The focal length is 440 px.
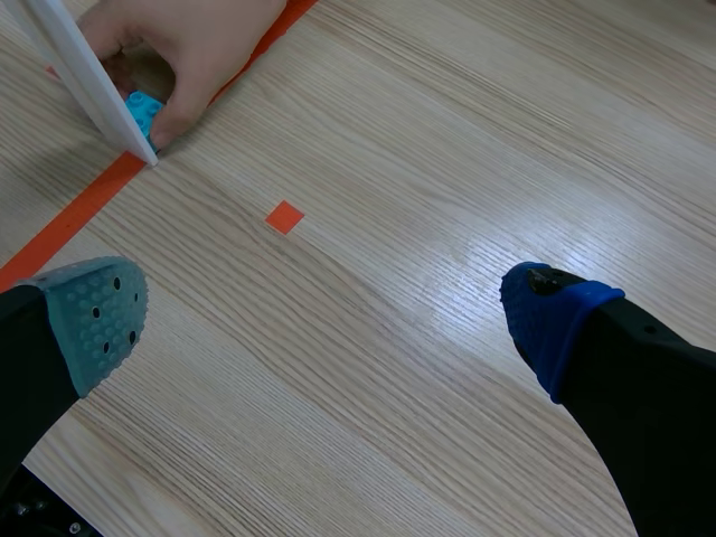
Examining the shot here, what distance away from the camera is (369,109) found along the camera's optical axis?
0.34 meters

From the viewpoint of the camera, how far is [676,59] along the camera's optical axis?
1.227 feet

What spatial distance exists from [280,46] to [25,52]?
0.651 ft

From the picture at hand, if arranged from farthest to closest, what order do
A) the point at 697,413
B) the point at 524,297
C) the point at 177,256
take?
1. the point at 177,256
2. the point at 524,297
3. the point at 697,413

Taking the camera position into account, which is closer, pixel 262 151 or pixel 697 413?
pixel 697 413

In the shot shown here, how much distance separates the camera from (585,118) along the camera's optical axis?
1.142 feet

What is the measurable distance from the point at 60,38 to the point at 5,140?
5.44 inches

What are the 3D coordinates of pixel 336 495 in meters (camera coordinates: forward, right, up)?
(0.249, -0.016, -0.131)

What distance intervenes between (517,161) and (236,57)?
0.718ft

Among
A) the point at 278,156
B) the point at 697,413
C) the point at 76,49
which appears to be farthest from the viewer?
the point at 278,156

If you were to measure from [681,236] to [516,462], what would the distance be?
0.21 metres

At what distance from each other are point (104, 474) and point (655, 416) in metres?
0.28

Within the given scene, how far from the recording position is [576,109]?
0.35 meters

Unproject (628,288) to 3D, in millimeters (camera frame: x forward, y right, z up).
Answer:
(301, 183, -15)

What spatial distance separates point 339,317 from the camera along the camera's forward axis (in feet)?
0.93

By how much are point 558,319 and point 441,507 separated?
0.667 feet

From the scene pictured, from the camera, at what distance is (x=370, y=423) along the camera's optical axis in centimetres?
26.3

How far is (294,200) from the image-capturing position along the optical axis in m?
0.31

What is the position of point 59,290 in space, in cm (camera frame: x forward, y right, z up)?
(8.3, -5.9, -0.5)

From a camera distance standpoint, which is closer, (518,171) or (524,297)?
(524,297)

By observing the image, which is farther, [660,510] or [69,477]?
[69,477]

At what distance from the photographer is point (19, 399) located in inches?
3.03

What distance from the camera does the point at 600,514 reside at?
0.25m
